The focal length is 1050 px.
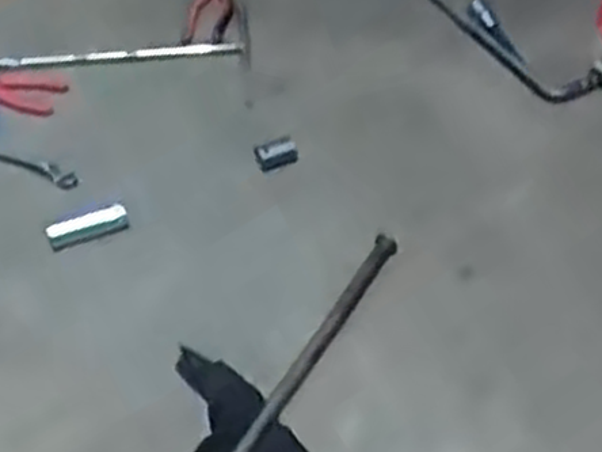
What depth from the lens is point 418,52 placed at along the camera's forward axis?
135.0 cm

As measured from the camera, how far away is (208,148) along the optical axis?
1.122m

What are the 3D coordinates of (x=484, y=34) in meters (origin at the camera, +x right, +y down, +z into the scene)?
(0.216, -0.226, 1.284)

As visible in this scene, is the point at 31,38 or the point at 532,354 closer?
the point at 532,354

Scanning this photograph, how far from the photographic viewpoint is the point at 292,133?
3.712 ft

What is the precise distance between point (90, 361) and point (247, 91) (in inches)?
17.17

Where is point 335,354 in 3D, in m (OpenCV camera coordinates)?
(0.029, 0.110, 0.904)

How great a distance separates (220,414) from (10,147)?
0.430m

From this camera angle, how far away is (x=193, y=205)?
106.0 centimetres

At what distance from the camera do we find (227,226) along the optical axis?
3.399 feet

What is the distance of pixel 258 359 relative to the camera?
892 millimetres

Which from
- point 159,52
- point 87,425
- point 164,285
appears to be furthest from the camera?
point 159,52

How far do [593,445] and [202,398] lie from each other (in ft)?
1.022

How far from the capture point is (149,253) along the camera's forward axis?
3.313 feet

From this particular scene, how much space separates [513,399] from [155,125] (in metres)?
0.494

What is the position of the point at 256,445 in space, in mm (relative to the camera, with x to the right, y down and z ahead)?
(-36, 177, 843)

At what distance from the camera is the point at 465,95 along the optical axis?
1.299 m

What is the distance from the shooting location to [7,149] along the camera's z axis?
3.654 feet

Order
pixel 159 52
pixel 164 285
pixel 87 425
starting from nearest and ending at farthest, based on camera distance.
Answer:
pixel 87 425 → pixel 164 285 → pixel 159 52

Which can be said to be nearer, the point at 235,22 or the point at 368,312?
the point at 368,312

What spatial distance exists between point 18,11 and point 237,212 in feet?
1.659

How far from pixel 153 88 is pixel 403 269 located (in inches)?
15.57

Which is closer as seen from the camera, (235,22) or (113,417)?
(113,417)
